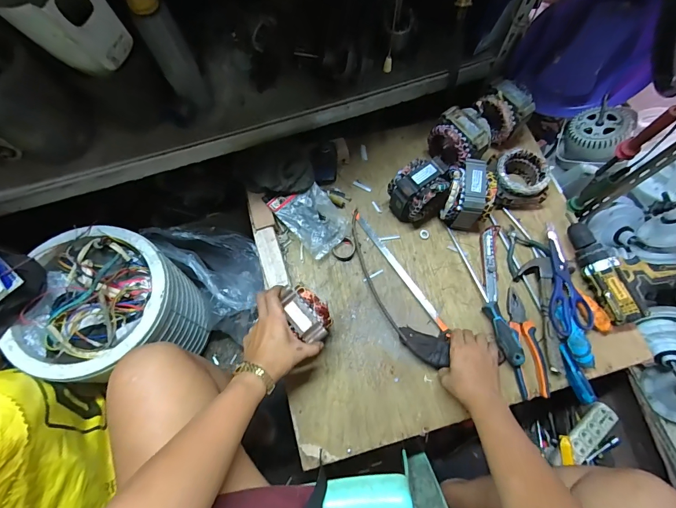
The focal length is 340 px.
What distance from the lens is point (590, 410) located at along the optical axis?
0.746 m

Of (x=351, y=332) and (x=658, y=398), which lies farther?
(x=658, y=398)

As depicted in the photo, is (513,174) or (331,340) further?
(513,174)

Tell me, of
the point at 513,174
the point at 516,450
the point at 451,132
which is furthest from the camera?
the point at 513,174

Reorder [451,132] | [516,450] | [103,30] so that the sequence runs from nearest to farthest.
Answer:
[516,450] < [103,30] < [451,132]

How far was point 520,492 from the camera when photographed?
361 mm

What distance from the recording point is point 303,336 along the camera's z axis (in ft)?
1.757

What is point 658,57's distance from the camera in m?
0.520

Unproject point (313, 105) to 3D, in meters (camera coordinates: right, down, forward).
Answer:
(-0.049, -0.297, 0.688)

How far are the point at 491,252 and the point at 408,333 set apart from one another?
228 millimetres

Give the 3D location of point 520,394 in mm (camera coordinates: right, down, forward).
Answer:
(316, 244, 591)

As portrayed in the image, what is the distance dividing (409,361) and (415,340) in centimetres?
3.8

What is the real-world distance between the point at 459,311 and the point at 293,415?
13.85 inches

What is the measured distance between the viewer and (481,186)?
607mm

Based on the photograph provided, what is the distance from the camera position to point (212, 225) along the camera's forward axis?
0.852 meters

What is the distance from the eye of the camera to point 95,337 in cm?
64.6

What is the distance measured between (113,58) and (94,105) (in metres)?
0.111

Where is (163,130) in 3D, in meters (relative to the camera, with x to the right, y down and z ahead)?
(-0.344, -0.244, 0.685)

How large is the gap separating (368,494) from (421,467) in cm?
22.5

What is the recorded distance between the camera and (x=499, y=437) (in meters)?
0.424

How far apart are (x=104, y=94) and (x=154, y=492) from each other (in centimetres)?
61.6

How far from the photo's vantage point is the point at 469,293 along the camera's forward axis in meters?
0.653

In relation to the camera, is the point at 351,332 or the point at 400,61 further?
the point at 400,61
